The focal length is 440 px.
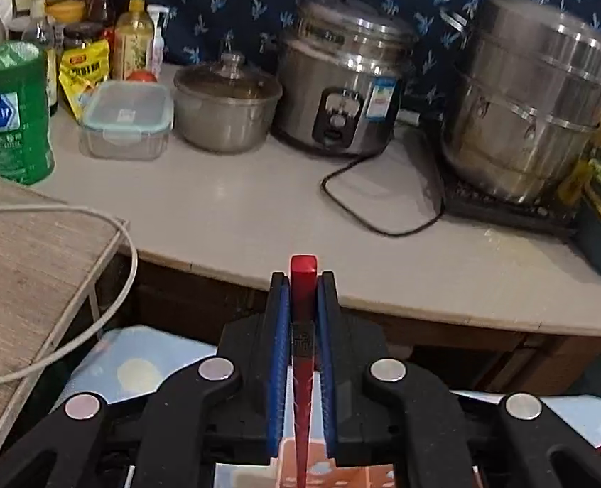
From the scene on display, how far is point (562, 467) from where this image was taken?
0.052 m

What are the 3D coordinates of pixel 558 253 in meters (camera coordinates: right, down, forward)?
(0.459, 0.033, 0.688)

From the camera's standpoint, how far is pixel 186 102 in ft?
2.201

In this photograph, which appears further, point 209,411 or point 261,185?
point 261,185

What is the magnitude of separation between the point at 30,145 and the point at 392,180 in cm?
59.6

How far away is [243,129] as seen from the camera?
2.304ft

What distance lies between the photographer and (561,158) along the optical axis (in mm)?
628

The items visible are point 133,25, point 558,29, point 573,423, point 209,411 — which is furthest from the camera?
point 133,25

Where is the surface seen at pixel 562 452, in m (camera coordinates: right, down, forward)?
(0.039, 0.033, 0.052)

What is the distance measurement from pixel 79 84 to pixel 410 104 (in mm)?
740

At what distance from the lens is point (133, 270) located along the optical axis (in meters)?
0.440

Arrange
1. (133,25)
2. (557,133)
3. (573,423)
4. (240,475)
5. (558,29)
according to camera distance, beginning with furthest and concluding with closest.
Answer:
(133,25) → (557,133) → (558,29) → (573,423) → (240,475)

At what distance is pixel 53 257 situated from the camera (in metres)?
0.429

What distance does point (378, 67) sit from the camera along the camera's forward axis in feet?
2.180

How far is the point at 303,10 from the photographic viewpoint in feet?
2.157

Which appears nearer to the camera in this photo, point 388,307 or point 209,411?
point 209,411

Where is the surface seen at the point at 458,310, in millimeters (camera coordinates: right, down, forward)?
(204, 91, 541)

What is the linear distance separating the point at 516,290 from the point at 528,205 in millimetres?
191

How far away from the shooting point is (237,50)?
37.69 inches

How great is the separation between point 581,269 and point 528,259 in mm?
121

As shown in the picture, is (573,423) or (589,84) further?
(589,84)

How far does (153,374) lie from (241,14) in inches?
31.99

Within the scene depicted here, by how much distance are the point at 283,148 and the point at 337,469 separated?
0.597m
